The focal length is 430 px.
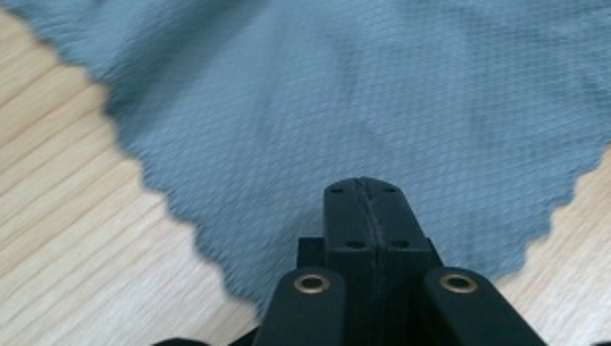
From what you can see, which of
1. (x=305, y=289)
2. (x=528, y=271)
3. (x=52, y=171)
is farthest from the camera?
(x=52, y=171)

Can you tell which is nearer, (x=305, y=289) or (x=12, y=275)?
(x=305, y=289)

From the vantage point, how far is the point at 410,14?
147 millimetres

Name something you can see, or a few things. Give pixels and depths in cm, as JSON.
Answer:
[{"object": "cloth", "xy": [392, 72], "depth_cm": 13.6}]

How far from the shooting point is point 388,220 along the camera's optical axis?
84mm

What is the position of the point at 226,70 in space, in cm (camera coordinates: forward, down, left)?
(14.1, -3.3, 2.5)

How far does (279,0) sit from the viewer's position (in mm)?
152

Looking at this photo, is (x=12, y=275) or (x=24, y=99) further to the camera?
(x=24, y=99)

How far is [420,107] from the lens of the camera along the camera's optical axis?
13.1 cm

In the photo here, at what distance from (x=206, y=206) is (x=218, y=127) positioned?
0.026 metres

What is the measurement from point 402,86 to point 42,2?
132mm

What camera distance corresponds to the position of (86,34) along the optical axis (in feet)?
0.497

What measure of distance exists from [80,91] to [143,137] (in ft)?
0.096

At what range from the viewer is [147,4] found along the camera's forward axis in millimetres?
157

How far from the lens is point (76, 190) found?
123 mm

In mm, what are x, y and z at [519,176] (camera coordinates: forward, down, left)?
(119, 1, -60)

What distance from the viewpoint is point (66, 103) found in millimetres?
138

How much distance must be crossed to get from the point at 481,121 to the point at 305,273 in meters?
0.084
